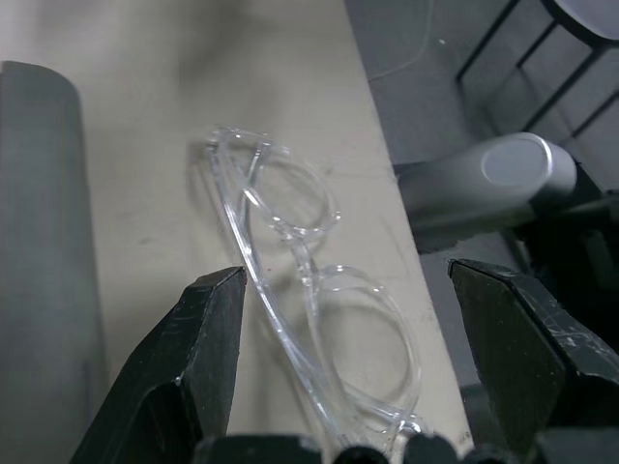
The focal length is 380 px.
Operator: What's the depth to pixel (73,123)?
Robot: 5 inches
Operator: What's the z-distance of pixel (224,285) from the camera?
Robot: 4 inches
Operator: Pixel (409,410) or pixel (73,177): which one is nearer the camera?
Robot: pixel (73,177)
